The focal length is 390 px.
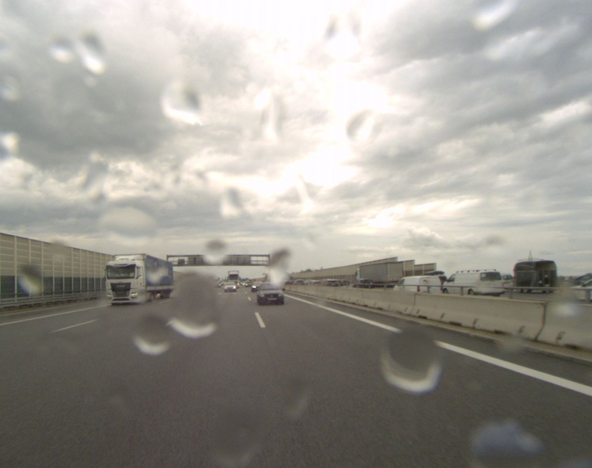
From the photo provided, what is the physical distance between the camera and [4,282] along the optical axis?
80.1 ft

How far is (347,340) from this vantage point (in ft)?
33.9

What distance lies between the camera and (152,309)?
22261 mm

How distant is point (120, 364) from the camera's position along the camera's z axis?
7.37 metres

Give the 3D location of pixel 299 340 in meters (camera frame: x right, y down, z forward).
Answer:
(0.01, 2.87, 10.38)

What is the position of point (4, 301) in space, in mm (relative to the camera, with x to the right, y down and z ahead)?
(-19312, 4300, 22487)

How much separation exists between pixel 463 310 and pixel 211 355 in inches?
285

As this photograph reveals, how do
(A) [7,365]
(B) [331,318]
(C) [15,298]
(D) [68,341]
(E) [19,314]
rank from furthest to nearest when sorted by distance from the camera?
(C) [15,298] > (E) [19,314] > (B) [331,318] > (D) [68,341] > (A) [7,365]

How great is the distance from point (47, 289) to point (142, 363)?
29.3 meters

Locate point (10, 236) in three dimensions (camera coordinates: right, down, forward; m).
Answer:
(-20.98, 0.03, 25.51)

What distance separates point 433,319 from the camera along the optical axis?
12846mm

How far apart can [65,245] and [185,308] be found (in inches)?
755

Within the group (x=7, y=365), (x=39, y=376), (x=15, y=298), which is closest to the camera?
(x=39, y=376)

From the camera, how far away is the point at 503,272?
28679 mm

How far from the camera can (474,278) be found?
1157 inches

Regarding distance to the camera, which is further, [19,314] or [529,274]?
[529,274]

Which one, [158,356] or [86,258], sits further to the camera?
[86,258]

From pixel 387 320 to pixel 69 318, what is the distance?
49.1 ft

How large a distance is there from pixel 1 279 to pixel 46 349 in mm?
20339

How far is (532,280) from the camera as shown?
3522cm

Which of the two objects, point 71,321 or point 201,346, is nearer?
point 201,346

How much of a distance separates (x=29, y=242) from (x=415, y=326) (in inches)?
1153

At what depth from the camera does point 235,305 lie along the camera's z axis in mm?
25741
